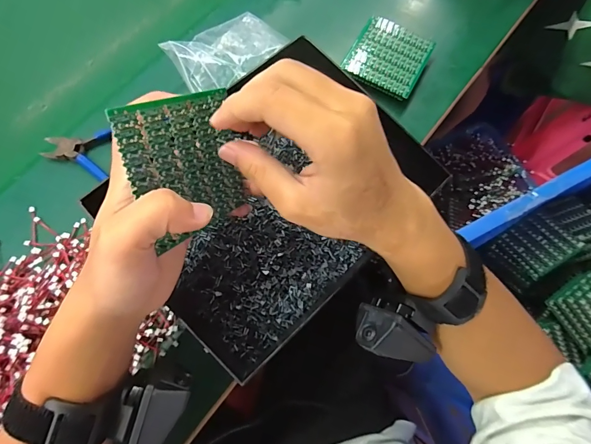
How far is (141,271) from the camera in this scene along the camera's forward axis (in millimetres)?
190

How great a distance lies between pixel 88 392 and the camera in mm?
217

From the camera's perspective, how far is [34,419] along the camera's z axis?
0.673ft

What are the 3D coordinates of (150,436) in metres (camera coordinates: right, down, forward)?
(-0.096, 0.141, 0.238)

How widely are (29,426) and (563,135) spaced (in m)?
1.180

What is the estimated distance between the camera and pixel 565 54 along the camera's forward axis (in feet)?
2.395

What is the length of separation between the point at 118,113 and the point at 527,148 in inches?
45.26

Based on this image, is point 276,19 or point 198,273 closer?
point 198,273

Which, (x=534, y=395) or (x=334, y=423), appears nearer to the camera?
(x=534, y=395)

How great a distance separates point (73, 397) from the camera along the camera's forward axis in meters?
0.211

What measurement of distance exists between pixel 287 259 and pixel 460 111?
33.44 inches

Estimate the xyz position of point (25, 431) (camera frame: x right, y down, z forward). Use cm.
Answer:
(-15.2, 11.8, 20.5)

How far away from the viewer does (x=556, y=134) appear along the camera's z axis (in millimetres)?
954

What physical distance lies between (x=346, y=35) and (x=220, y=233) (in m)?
0.319

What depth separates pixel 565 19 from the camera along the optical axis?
0.708 metres

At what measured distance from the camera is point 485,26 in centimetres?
50.5

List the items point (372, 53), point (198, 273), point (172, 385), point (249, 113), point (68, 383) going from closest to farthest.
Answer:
1. point (249, 113)
2. point (68, 383)
3. point (172, 385)
4. point (198, 273)
5. point (372, 53)

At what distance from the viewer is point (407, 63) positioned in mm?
412

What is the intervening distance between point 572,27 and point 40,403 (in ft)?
3.205

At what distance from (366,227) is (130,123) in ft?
0.451

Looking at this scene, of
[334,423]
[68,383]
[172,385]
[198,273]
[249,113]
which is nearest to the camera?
[249,113]

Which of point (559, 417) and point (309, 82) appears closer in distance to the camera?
point (309, 82)

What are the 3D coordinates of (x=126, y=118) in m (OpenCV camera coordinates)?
(-0.085, -0.052, 0.182)
